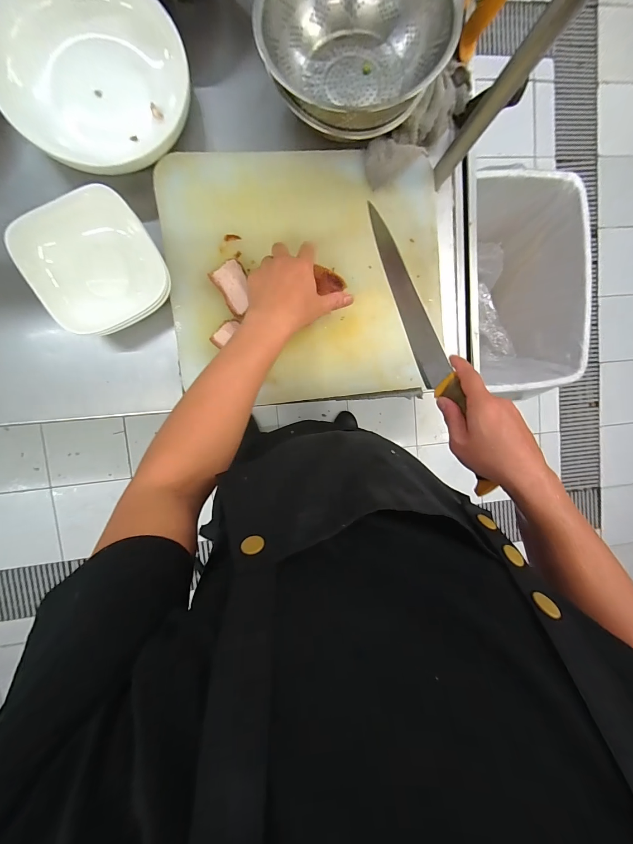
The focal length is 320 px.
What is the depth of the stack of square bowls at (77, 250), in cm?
41.0
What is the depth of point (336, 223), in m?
0.451
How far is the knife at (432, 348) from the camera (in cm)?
38.9
